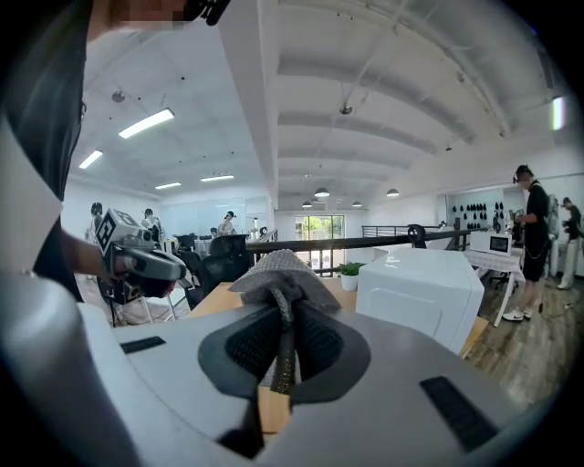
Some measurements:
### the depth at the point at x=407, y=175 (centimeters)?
approx. 448.6 cm

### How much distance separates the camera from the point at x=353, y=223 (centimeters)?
approx. 694.9 cm

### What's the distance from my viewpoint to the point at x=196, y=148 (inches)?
approx. 134.8 in

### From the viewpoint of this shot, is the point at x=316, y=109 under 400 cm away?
yes

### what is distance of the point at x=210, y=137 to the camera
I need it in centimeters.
approx. 311.5 cm

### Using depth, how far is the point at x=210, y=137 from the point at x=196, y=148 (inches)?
approx. 29.2 in

